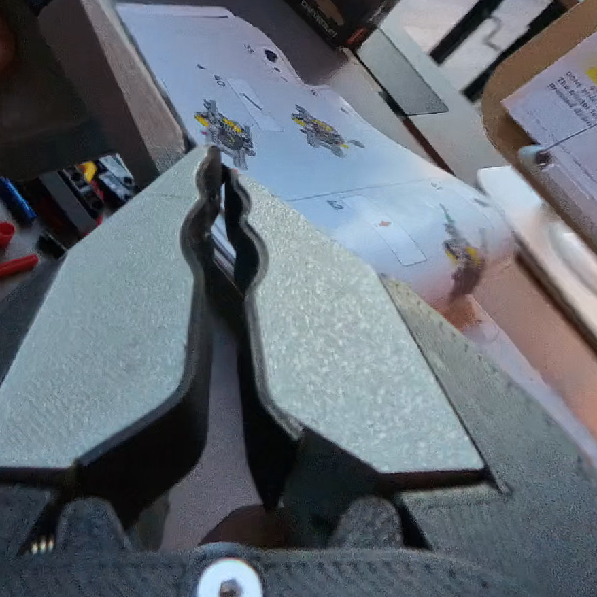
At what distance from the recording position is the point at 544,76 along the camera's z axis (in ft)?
1.36

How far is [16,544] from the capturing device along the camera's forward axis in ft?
0.19

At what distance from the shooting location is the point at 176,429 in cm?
7.2

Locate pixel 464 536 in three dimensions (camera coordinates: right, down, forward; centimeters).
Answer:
(1.7, 2.4, 6.6)

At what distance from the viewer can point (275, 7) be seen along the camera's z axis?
46.7 cm

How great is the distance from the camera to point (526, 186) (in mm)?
565

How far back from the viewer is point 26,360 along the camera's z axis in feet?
0.25

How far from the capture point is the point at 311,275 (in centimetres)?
9.6

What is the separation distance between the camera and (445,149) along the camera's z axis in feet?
1.69

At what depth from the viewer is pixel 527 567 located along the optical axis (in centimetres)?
6.4
